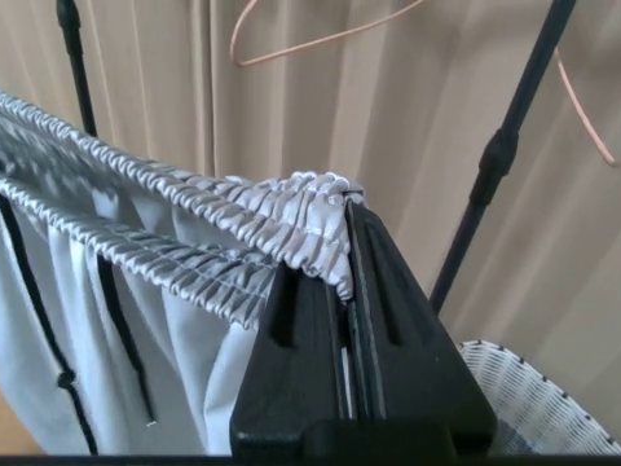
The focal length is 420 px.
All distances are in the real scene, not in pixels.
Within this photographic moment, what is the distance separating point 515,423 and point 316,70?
0.697 m

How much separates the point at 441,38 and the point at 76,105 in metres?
0.927

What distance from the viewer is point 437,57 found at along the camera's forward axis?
65.3 cm

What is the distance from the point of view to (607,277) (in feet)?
2.473

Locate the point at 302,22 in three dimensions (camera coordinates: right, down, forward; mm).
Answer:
(-13, -347, 687)

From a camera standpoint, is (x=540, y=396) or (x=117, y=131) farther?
(x=117, y=131)

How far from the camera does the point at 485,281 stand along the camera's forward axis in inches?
33.67

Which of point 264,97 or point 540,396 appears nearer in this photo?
point 540,396

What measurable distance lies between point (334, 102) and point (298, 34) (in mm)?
146

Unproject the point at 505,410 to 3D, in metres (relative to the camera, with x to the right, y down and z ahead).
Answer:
(0.332, 0.303, 0.711)

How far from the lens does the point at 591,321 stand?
32.12 inches

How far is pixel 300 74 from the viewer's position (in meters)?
0.746

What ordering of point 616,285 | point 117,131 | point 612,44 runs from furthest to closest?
point 117,131
point 616,285
point 612,44

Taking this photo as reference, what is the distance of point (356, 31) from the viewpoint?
697 mm

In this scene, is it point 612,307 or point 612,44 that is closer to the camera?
point 612,44

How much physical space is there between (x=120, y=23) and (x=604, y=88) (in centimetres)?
85.3

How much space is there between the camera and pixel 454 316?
3.087 ft

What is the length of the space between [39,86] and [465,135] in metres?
1.071

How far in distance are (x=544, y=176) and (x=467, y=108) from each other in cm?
17.2

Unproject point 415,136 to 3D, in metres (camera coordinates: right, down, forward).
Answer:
(0.187, -0.171, 0.742)

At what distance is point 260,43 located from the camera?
78.5cm

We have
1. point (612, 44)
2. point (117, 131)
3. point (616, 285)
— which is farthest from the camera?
point (117, 131)

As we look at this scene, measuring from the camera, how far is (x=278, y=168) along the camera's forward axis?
885 millimetres
